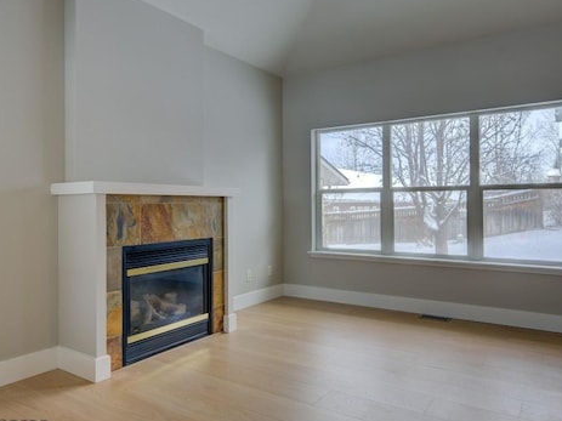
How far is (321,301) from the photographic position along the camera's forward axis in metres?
4.86

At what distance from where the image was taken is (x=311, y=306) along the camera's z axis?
463 centimetres

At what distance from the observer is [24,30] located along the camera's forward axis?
2.86m

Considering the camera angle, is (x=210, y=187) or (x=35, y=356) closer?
(x=35, y=356)

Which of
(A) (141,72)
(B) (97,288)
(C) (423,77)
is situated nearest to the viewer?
(B) (97,288)

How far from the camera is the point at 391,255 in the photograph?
177 inches

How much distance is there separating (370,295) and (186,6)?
132 inches

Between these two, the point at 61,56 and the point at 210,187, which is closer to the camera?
the point at 61,56

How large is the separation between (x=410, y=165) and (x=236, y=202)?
6.21 feet

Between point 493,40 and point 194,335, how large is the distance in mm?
3749

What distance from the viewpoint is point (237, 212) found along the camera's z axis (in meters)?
4.55

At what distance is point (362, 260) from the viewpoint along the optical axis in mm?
4625

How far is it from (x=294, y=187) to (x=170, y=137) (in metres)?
1.85

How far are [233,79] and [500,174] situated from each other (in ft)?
9.31

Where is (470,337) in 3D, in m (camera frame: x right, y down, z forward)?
(1.57, 1.06, 3.50)

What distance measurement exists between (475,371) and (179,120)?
9.97ft

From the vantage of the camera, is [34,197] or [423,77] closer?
[34,197]

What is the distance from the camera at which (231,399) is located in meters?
2.45

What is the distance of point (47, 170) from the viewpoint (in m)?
2.98

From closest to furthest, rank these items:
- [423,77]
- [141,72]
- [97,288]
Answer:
[97,288], [141,72], [423,77]

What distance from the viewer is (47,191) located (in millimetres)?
2976

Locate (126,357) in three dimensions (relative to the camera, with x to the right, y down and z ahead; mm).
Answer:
(-1075, 1024, 2987)

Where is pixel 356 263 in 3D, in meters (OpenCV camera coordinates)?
(0.83, 0.59, 4.68)
